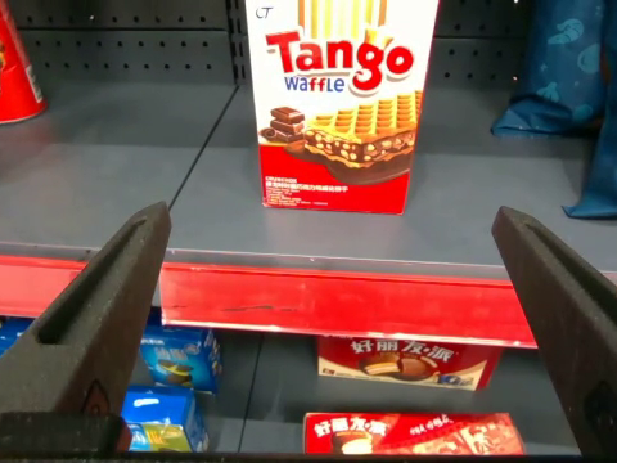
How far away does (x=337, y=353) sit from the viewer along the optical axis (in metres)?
0.641

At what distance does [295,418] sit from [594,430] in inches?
23.36

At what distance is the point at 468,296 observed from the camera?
0.256 meters

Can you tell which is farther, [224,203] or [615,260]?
[224,203]

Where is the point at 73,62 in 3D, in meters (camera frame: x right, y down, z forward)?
(-0.282, -0.203, 0.496)

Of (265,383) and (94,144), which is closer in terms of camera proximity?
(94,144)

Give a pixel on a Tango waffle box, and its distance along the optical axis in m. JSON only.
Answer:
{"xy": [338, 104], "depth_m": 0.268}

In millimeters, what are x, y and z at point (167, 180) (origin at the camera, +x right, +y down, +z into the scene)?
(-115, -42, 339)

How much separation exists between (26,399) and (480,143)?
39.3 cm

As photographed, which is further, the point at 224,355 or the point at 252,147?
the point at 224,355

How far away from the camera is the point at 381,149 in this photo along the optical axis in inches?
11.41

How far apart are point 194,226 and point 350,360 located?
43.2cm

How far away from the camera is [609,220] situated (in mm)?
290

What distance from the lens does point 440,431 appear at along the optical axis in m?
0.486

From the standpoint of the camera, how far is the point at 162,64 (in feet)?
1.625

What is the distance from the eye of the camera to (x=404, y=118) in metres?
0.277

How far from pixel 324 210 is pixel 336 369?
0.424 metres

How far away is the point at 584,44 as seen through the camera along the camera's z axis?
1.116ft
